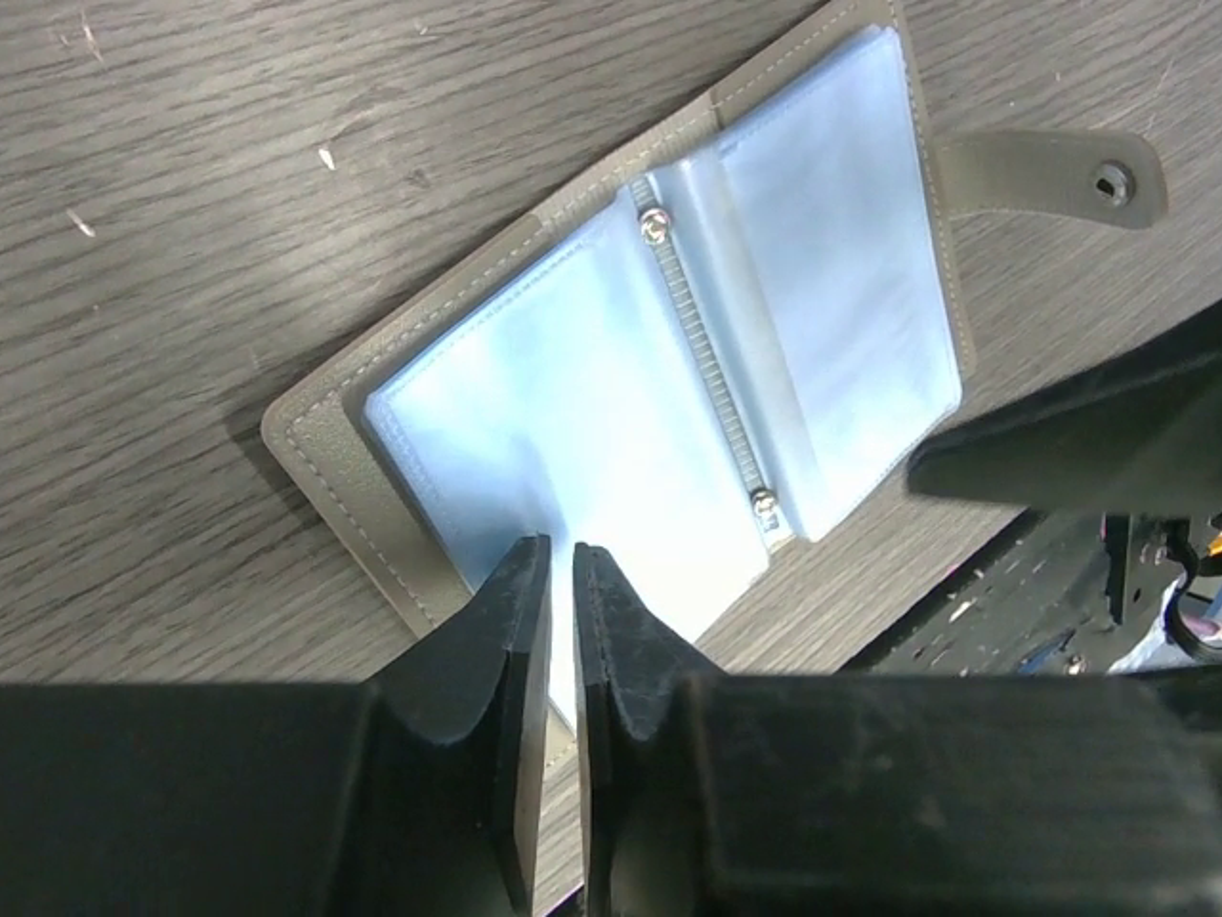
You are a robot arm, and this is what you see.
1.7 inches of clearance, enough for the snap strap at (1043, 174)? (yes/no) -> yes
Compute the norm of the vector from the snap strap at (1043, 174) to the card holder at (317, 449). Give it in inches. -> 6.5 inches
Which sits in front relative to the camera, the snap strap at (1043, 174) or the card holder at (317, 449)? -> the card holder
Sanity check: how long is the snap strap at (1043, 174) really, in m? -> 0.051 meters
